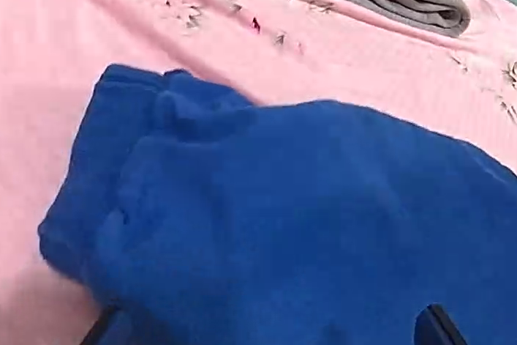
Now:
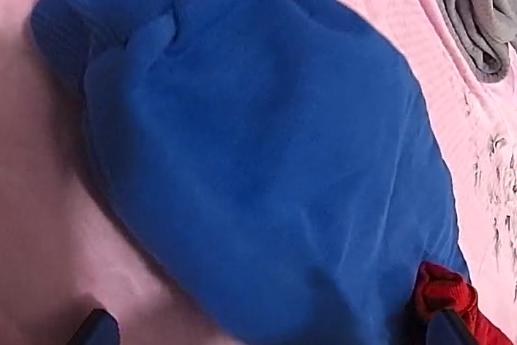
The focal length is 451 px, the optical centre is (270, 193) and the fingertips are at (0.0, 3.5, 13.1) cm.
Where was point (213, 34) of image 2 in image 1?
[150, 199]
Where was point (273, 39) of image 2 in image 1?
[189, 169]
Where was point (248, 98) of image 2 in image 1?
[200, 229]
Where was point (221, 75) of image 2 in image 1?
[172, 224]
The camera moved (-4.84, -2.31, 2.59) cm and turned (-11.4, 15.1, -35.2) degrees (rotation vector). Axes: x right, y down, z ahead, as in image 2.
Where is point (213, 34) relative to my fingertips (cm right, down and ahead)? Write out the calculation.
Match in image 1: (150, 199)
Lens distortion: small
Without the rotation = (150, 199) rotated by (11.4, -15.1, 35.2) degrees = (62, -12)
Parallax in x = 62 - 213 = -151 px
Pixels from centre = 62 - 270 = -208 px
Depth = (focal length · move right - pixels from centre · move ahead) / parallax = (451 · (-4.84) - (-208) · 2.59) / (-151) = (-2182.84 - (-538.72)) / (-151) = -1644.12 / (-151) = 10.9 cm
Right of the camera ≈ -1.5 cm
Down from the camera ≈ -4.0 cm
From the fingertips = (right, down, depth) - fingertips = (-1.5, -4.0, 10.9) - (0.0, 3.5, 13.1) = (-1.5, -7.5, -2.2) cm
Is that point where the fingertips would close? no
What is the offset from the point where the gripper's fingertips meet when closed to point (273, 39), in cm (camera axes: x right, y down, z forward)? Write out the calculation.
Match in image 1: (189, 169)
Lens distortion: small
Without the rotation = (189, 169) rotated by (11.4, -15.1, 35.2) degrees = (121, -10)
Parallax in x = 121 - 273 = -152 px
Pixels from centre = 121 - 270 = -149 px
Depth = (focal length · move right - pixels from centre · move ahead) / parallax = (451 · (-4.84) - (-149) · 2.59) / (-152) = (-2182.84 - (-385.91)) / (-152) = -1796.93 / (-152) = 11.8 cm
Right of the camera ≈ 0.1 cm
Down from the camera ≈ -4.2 cm
From the fingertips = (right, down, depth) - fingertips = (0.1, -4.2, 11.8) - (0.0, 3.5, 13.1) = (0.1, -7.7, -1.3) cm
Is that point where the fingertips would close? no
